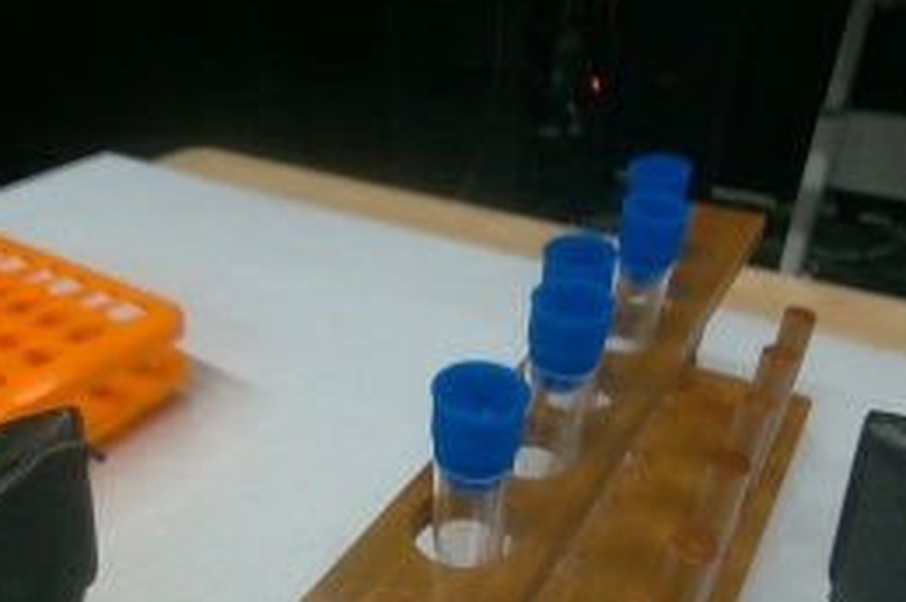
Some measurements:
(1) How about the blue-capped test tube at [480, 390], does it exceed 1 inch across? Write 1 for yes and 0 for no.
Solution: 0
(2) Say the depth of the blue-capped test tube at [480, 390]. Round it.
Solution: 5 inches.
